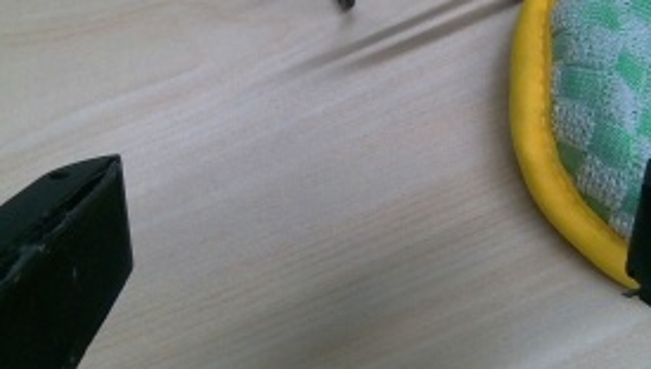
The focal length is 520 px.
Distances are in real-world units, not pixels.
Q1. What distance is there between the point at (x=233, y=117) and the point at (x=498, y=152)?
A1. 0.083 m

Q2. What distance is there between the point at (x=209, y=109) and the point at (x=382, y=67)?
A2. 0.057 m

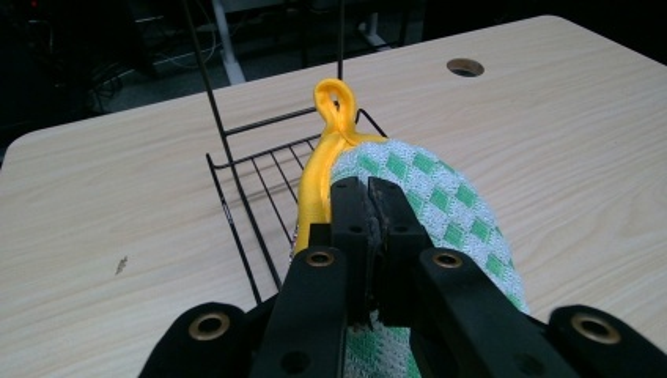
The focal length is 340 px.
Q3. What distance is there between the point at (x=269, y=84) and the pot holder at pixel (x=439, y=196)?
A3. 0.344 m

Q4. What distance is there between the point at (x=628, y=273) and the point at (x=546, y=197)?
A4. 0.082 m

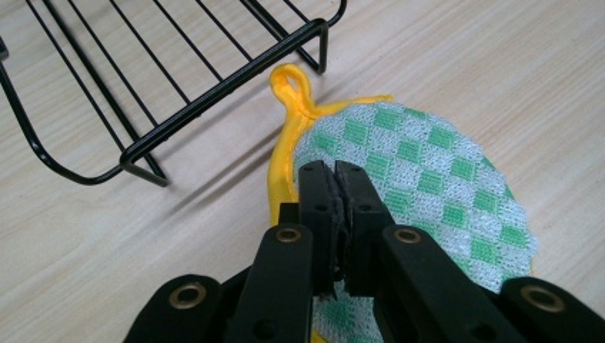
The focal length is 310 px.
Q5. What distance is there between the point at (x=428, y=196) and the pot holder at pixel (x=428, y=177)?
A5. 0.009 m

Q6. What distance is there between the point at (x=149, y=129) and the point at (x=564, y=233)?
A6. 0.223 m

